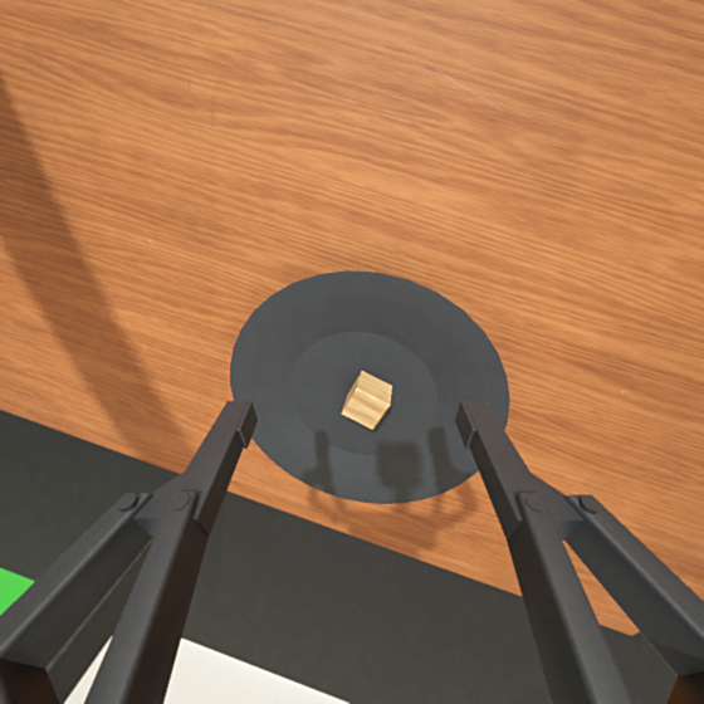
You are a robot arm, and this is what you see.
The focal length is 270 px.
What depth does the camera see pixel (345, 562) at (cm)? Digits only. 173.8
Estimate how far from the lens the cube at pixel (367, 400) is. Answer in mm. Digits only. 191
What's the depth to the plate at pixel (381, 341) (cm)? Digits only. 19.8
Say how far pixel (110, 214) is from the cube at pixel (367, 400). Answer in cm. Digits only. 22.9
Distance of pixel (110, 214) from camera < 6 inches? no
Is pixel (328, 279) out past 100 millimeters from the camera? yes
